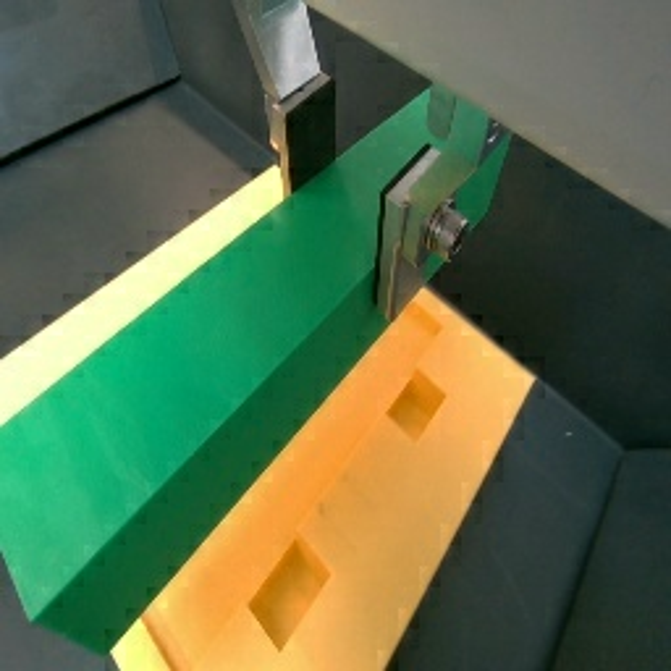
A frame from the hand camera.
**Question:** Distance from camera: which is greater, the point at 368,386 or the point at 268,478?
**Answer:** the point at 368,386

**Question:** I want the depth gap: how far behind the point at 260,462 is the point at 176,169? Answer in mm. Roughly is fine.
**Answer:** 293 mm

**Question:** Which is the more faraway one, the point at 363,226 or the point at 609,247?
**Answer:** the point at 609,247

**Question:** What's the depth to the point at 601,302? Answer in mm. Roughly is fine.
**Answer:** 269 mm

